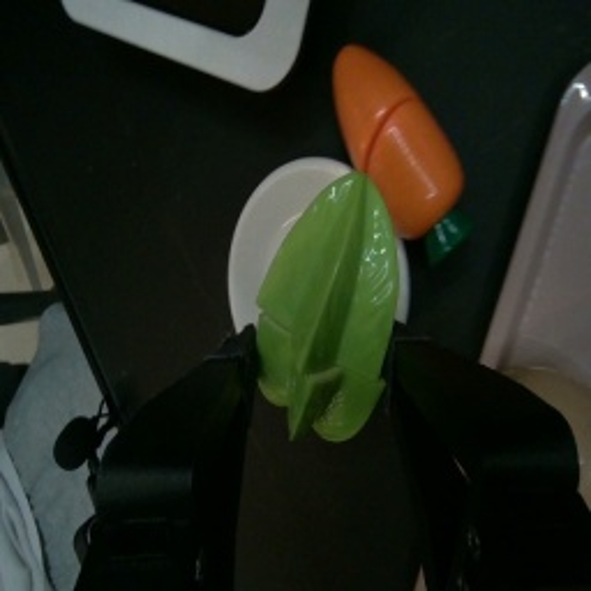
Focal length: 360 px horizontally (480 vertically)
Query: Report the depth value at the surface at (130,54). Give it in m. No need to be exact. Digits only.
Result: 0.29
